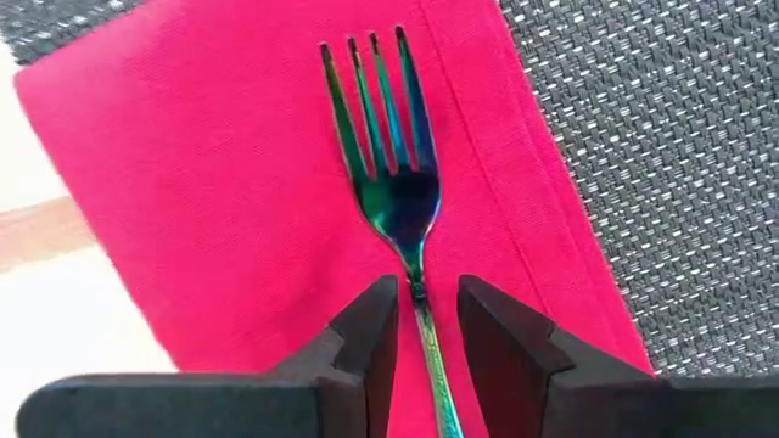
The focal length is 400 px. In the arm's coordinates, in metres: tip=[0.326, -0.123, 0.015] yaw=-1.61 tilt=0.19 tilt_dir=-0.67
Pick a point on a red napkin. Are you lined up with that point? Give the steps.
Red napkin: pixel (245, 183)
Where the gripper would land: (429, 290)
Error right in the image: about -0.050 m
Error up in the image: about 0.030 m
Image right, in the arm's axes = (cos(yaw), sin(yaw)) = (cos(-1.61), sin(-1.61)) = (-0.039, -0.999)
Image up, in the arm's axes = (-sin(yaw), cos(yaw)) = (0.999, -0.039)
Move = error right * image right + error up * image up = -0.050 * (-0.039, -0.999) + 0.030 * (0.999, -0.039) = (0.032, 0.049) m
New position = tip + move = (0.326, -0.123) + (0.032, 0.049) = (0.358, -0.074) m
Distance to move = sqrt(0.032^2 + 0.049^2) = 0.059 m
Lined up (within 0.02 m)? 0.059 >= 0.02, so no
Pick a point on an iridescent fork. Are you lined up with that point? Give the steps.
Iridescent fork: pixel (404, 205)
Where the gripper would land: (429, 290)
Error right in the image: about -0.007 m
Error up in the image: about 0.025 m
Image right, in the arm's axes = (cos(yaw), sin(yaw)) = (cos(-1.61), sin(-1.61)) = (-0.039, -0.999)
Image up, in the arm's axes = (-sin(yaw), cos(yaw)) = (0.999, -0.039)
Move = error right * image right + error up * image up = -0.007 * (-0.039, -0.999) + 0.025 * (0.999, -0.039) = (0.025, 0.006) m
New position = tip + move = (0.326, -0.123) + (0.025, 0.006) = (0.351, -0.117) m
Distance to move = sqrt(0.025^2 + 0.006^2) = 0.026 m
Lined up (within 0.02 m)? 0.026 >= 0.02, so no
